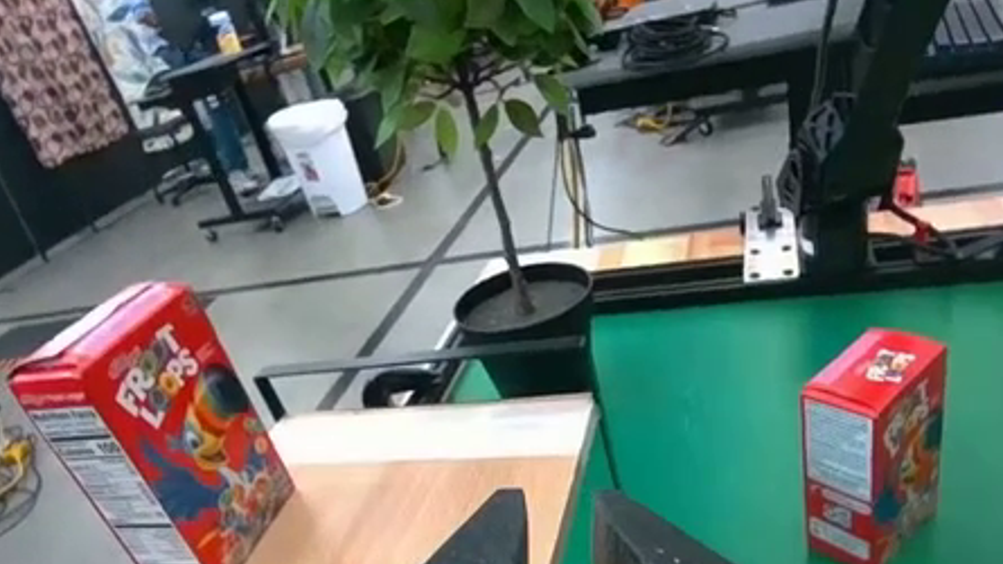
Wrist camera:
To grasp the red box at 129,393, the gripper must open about 79 millimetres.
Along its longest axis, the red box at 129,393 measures 126 millimetres.
